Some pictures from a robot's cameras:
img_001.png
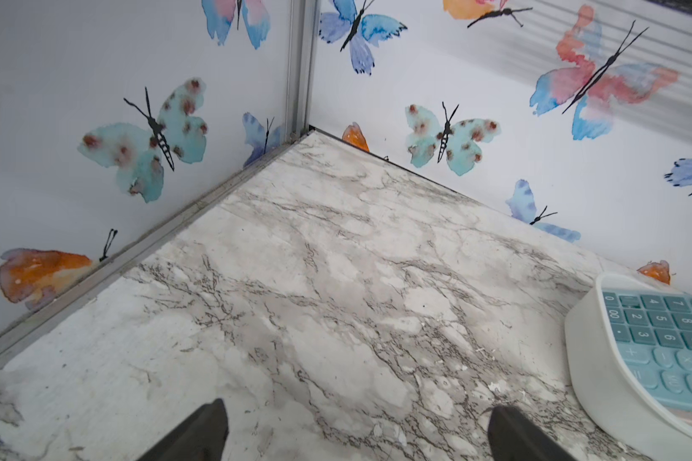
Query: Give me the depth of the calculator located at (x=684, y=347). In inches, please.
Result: about 9.6 inches
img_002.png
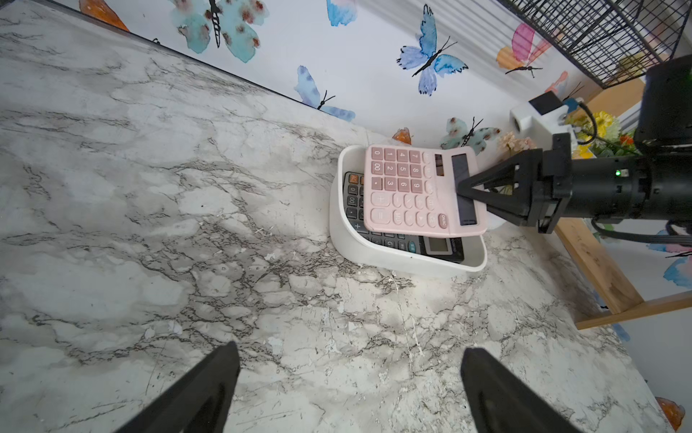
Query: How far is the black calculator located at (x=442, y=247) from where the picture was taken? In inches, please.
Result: about 13.2 inches
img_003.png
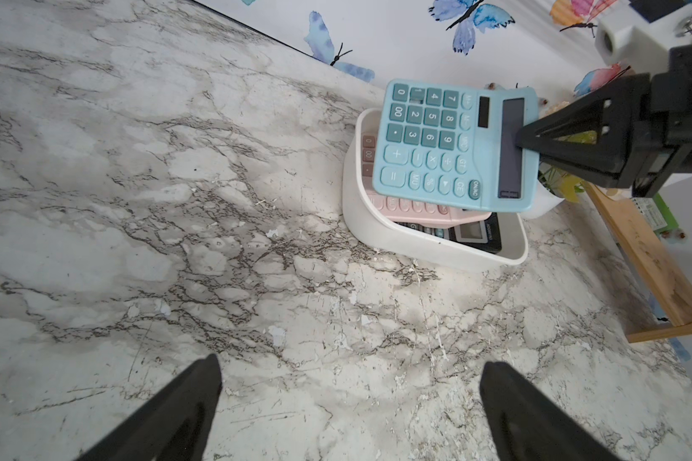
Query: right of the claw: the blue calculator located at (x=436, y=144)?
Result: yep
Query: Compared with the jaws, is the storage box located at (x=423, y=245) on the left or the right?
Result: right
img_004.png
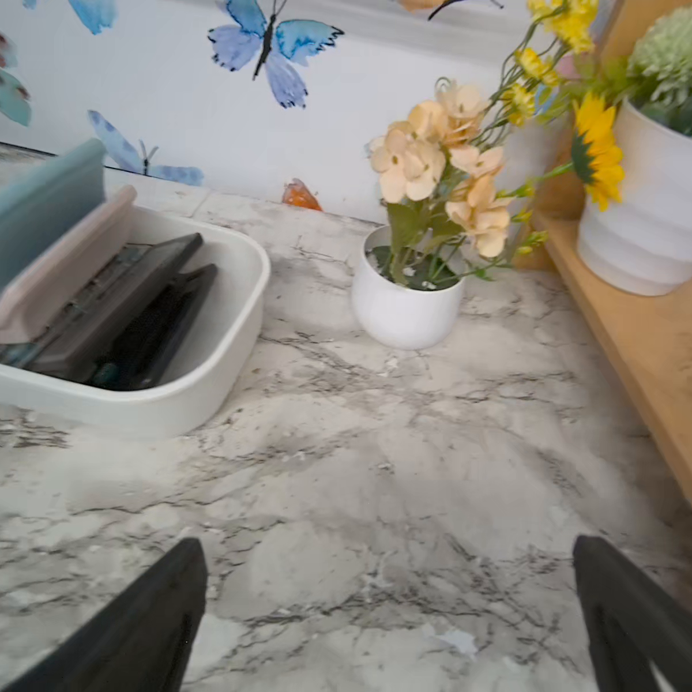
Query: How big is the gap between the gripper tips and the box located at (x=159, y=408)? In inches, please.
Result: about 7.3 inches
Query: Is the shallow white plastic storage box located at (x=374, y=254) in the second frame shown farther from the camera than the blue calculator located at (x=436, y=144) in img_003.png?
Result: yep
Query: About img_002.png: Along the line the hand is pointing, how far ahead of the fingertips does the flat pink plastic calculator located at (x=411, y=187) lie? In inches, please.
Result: about 8.5 inches
